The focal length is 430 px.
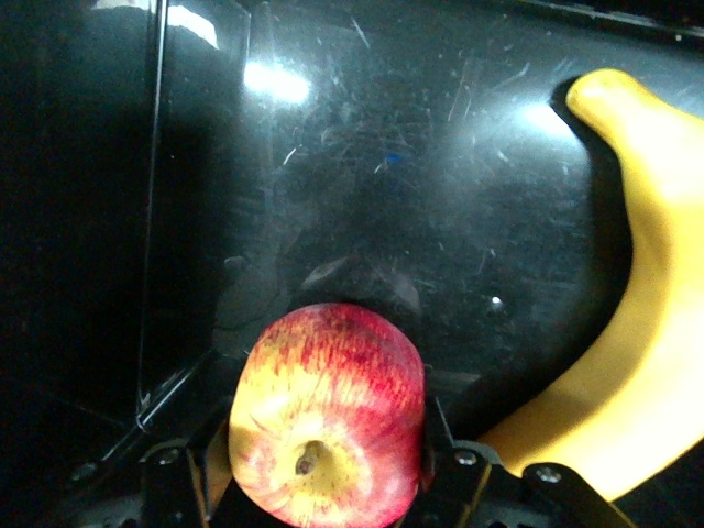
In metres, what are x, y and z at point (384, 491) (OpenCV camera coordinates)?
(0.008, 0.065, 0.124)

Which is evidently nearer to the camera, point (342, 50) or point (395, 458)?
point (395, 458)

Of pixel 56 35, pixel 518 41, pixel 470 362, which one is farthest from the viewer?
pixel 470 362

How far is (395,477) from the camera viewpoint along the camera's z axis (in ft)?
0.411

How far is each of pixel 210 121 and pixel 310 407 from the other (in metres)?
0.114

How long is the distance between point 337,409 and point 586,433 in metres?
0.087

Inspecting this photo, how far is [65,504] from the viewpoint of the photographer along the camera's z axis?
0.094 metres

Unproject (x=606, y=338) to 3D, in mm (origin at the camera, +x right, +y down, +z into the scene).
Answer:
(93, 26, 157)

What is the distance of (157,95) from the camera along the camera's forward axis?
0.163 metres

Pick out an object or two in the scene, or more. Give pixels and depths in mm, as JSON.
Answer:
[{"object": "banana", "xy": [627, 331], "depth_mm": 145}]

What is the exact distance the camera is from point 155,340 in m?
0.196

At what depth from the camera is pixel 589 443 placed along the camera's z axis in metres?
0.142

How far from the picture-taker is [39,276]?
134 mm

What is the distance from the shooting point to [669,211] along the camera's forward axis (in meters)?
0.127

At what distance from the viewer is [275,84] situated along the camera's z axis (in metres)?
0.158

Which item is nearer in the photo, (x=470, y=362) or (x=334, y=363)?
(x=334, y=363)

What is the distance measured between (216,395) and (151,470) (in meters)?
0.095

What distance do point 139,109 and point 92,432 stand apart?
0.133 m
